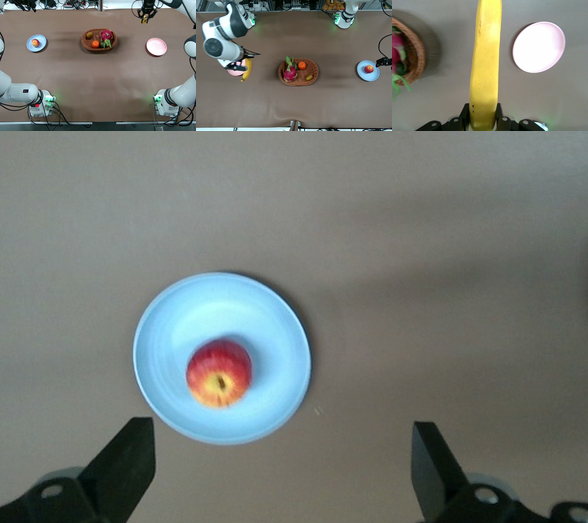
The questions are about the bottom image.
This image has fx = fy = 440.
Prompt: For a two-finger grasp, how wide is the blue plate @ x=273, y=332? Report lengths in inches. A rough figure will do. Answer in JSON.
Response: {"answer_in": 8}

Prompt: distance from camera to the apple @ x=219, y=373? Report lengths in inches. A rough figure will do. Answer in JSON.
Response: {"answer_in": 18}

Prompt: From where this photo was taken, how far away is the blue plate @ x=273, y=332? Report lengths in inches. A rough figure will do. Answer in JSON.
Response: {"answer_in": 20}

